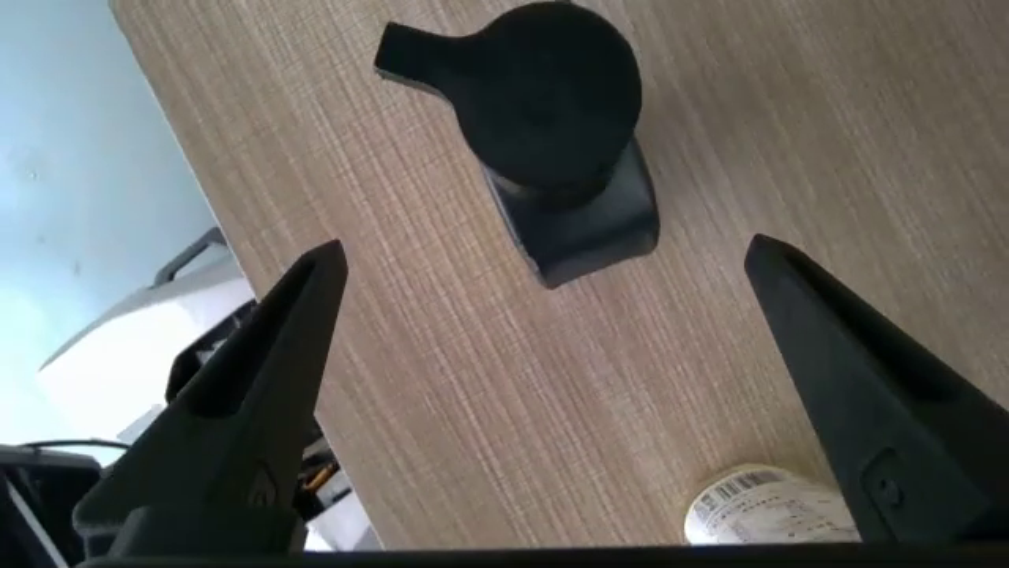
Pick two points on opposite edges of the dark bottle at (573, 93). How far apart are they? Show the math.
Real span ≈ 3.1 cm
Edges: (483, 165), (631, 48)
Span in pixels = √((631 - 483)² + (165 - 48)²) = 189 px
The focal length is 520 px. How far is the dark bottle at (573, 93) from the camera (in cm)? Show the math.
Distance = focal length × real span / span in pixels = 520 × 3.1 / 189 = 8.5 cm
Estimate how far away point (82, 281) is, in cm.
98.5
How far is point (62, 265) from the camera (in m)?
0.987
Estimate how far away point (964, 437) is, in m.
0.067
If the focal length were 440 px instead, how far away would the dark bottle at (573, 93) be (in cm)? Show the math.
Distance = focal length × real span / span in pixels = 440 × 3.1 / 189 = 7.2 cm
